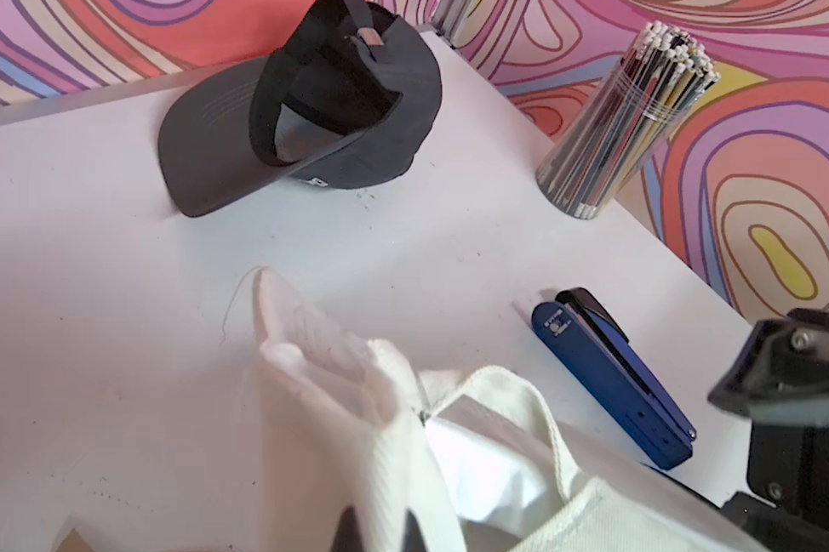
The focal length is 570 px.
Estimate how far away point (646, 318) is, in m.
0.575
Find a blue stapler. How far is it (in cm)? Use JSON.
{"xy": [615, 375], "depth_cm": 47.4}
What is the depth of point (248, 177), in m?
0.456
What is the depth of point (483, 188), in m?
0.615
